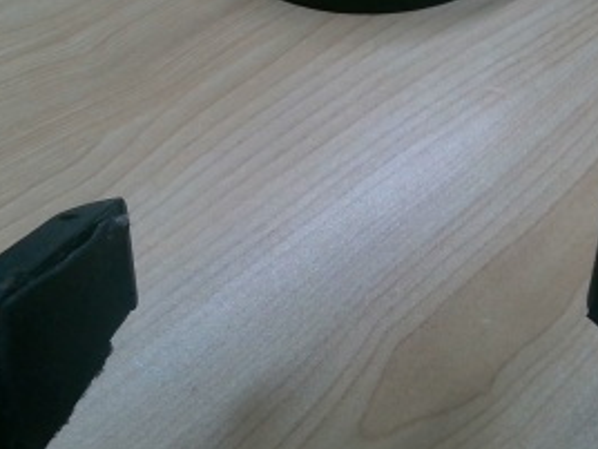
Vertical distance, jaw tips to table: 3.1 cm
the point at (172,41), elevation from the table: 0.0 cm
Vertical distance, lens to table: 13.1 cm
